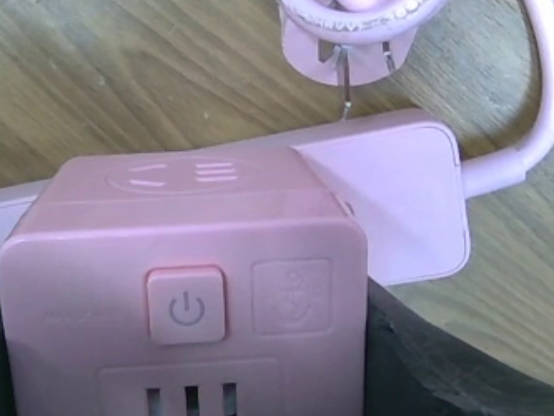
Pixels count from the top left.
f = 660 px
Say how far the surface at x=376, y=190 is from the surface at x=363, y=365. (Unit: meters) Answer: 0.076 m
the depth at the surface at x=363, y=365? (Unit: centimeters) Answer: 11.1 cm
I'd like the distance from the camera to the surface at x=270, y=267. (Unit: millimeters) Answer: 104 mm
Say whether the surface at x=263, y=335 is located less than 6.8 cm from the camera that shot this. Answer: no
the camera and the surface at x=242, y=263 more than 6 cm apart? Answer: yes
